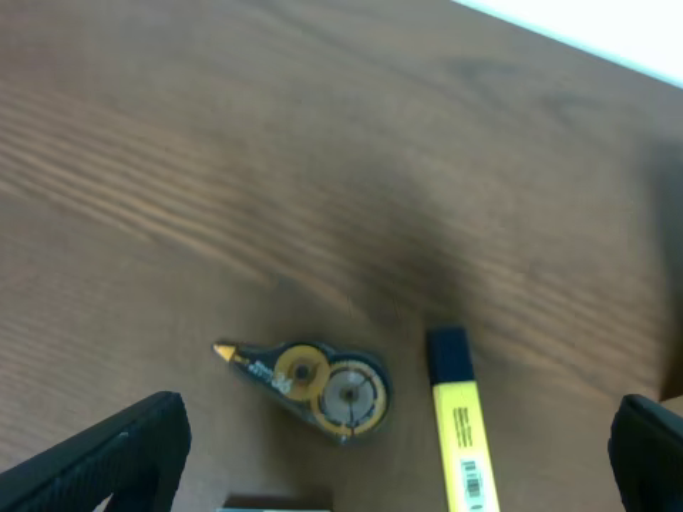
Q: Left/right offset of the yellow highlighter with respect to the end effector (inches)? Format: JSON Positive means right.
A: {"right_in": 1.3}
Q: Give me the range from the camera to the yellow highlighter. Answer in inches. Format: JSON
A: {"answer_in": 9.8}
